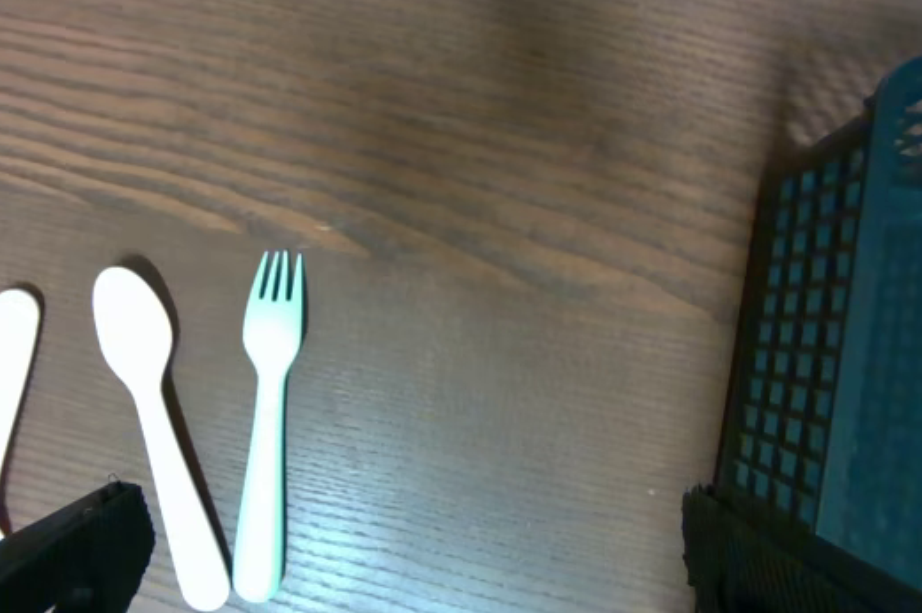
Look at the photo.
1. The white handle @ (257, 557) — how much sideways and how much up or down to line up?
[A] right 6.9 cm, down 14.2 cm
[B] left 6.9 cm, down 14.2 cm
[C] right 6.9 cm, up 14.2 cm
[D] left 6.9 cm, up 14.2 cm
[B] left 6.9 cm, down 14.2 cm
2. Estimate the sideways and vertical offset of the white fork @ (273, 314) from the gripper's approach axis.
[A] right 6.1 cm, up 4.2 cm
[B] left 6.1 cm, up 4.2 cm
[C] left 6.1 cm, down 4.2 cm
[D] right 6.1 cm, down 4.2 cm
[C] left 6.1 cm, down 4.2 cm
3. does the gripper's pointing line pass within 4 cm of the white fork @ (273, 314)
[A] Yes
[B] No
[B] No
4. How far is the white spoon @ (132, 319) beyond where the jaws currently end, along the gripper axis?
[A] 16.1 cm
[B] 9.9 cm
[A] 16.1 cm
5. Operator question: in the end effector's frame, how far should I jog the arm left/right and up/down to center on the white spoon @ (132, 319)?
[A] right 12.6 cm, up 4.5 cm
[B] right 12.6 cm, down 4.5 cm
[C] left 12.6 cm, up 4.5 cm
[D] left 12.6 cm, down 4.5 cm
[D] left 12.6 cm, down 4.5 cm
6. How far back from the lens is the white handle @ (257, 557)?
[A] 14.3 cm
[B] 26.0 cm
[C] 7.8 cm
[B] 26.0 cm
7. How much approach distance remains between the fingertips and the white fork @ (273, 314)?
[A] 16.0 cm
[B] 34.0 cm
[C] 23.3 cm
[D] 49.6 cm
[A] 16.0 cm
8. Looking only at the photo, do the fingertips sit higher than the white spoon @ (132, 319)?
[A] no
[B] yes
[A] no
